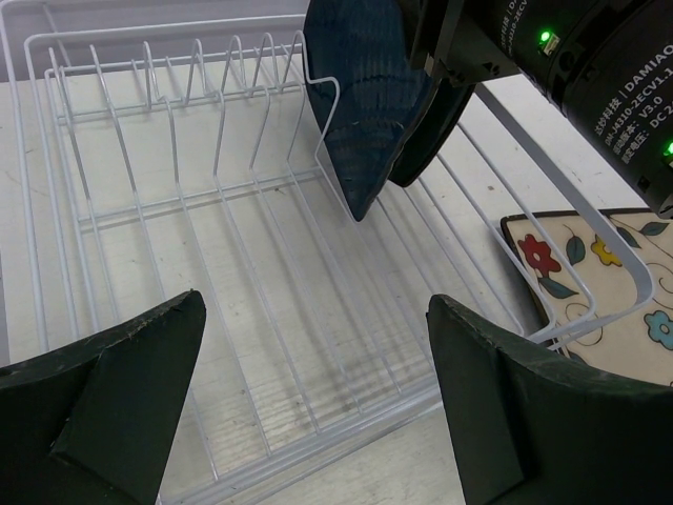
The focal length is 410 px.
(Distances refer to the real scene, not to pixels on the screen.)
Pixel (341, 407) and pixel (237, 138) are 24.3 cm apart.
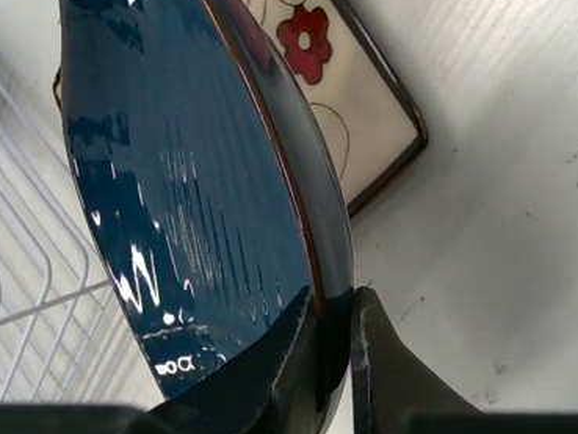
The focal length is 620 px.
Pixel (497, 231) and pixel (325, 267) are 16.7 cm apart.
